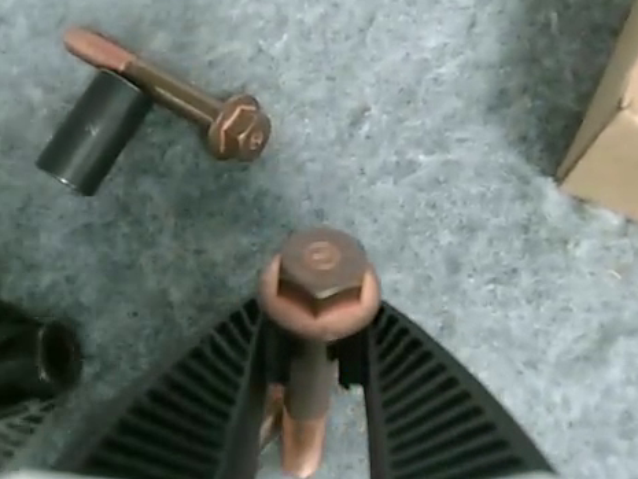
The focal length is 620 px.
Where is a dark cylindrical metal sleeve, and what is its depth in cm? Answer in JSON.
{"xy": [80, 157], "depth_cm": 17.1}
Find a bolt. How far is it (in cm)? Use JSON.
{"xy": [235, 124], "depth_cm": 16.9}
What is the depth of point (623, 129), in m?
0.125
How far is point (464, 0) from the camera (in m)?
0.189
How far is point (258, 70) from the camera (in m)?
0.188
